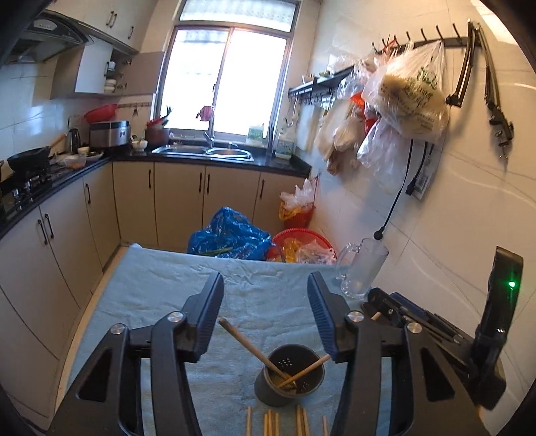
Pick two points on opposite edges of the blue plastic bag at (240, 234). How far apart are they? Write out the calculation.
Actual span ≈ 28.9 cm
Endpoints: (201, 229), (270, 238)
Span in pixels = √((270 - 201)² + (238 - 229)²) = 70 px
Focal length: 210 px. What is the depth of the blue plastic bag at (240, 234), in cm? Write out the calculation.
Depth = focal length · actual span / span in pixels = 210 · 28.9 / 70 = 86.7 cm
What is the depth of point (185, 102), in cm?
158.4
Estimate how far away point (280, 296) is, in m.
0.469
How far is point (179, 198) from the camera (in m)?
1.354
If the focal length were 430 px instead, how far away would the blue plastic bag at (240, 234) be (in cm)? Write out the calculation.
Depth = focal length · actual span / span in pixels = 430 · 28.9 / 70 = 177.5 cm
